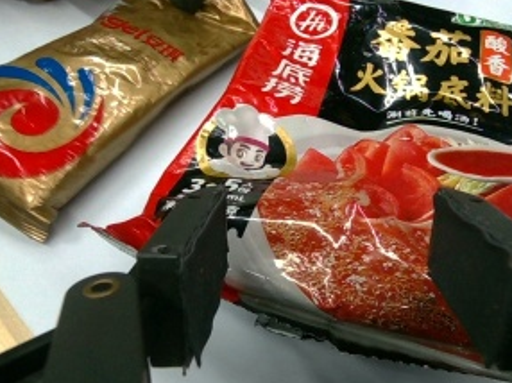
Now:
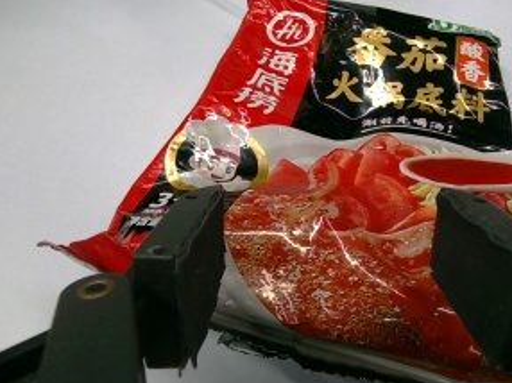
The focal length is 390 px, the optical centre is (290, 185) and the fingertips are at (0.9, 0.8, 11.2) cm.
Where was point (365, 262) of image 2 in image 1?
[399, 249]
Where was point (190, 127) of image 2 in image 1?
[219, 115]
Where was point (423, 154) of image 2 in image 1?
[449, 146]
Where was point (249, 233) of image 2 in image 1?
[283, 219]
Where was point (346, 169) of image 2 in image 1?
[373, 159]
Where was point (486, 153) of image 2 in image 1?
out of view
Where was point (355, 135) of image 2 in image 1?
[381, 126]
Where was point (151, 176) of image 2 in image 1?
[182, 162]
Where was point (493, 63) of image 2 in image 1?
out of view
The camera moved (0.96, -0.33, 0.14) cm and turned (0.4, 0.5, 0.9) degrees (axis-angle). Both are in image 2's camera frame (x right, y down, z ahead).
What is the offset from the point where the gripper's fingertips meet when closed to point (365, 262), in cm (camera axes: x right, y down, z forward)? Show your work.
In image 1: (399, 249)
Lens distortion: small
With the camera's turn undone = (399, 249) rotated by (-0.4, -0.5, -0.9) degrees = (396, 250)
Shift in x = 396 - 365 = 31 px
Pixels from centre = 396 - 290 = 106 px
Depth = (focal length * move right - pixels from centre * move ahead) / shift = (390 * 0.96 - 106 * 0.14) / 31 = (374.4 - 14.84) / 31 = 359.56 / 31 = 11.6 cm
Right of the camera = (x - centre x) * depth / focal length = (365 - 290) * 11.6 / 390 = 2.2 cm
Down from the camera = (y - centre y) * depth / focal length = (262 - 185) * 11.6 / 390 = 2.3 cm
Offset = (right, down, depth) - fingertips = (2.2, 2.3, 11.6) - (0.9, 0.8, 11.2) = (1.3, 1.5, 0.4) cm
Would the fingertips close on that exact spot? maybe
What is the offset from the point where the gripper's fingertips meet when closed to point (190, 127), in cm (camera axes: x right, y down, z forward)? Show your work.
In image 1: (219, 115)
Lens distortion: small
With the camera's turn undone = (219, 115) rotated by (-0.4, -0.5, -0.9) degrees = (214, 119)
Shift in x = 214 - 190 = 24 px
Pixels from centre = 214 - 290 = -76 px
Depth = (focal length * move right - pixels from centre * move ahead) / shift = (390 * 0.96 - (-76) * 0.14) / 24 = (374.4 - (-10.64)) / 24 = 385.04 / 24 = 16.0 cm
Right of the camera = (x - centre x) * depth / focal length = (190 - 290) * 16.0 / 390 = -4.1 cm
Down from the camera = (y - centre y) * depth / focal length = (127 - 185) * 16.0 / 390 = -2.4 cm
Offset = (right, down, depth) - fingertips = (-4.1, -2.4, 16.0) - (0.9, 0.8, 11.2) = (-5.0, -3.2, 4.8) cm
Would the fingertips close on that exact spot? no
